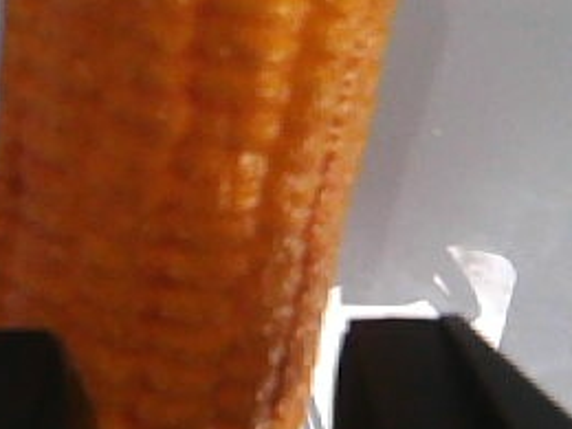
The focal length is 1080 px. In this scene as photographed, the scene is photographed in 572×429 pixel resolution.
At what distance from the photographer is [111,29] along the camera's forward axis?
10.7cm

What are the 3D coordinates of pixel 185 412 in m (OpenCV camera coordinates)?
(-0.011, 0.021, 0.118)

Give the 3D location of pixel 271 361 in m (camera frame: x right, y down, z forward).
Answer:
(-0.002, 0.016, 0.120)

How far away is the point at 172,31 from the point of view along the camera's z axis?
0.106 m

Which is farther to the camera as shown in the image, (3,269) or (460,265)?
(460,265)

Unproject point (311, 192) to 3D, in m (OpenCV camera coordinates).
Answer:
(0.003, -0.002, 0.116)

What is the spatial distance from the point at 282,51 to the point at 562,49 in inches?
2.48

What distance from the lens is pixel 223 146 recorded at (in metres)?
0.110

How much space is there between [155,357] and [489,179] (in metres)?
0.067

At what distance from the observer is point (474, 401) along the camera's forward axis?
100mm

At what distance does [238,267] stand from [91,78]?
25 mm

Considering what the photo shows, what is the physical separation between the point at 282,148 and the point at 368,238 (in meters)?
0.053

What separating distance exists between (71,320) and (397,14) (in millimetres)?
68

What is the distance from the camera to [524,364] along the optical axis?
0.170 m

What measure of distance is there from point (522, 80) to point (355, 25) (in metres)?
0.053

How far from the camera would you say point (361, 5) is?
0.369 feet

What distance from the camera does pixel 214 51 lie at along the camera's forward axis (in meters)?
0.107

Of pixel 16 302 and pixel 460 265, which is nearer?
pixel 16 302

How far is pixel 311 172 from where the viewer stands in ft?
0.378

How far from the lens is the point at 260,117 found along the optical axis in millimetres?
110

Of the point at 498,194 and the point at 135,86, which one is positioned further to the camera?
the point at 498,194
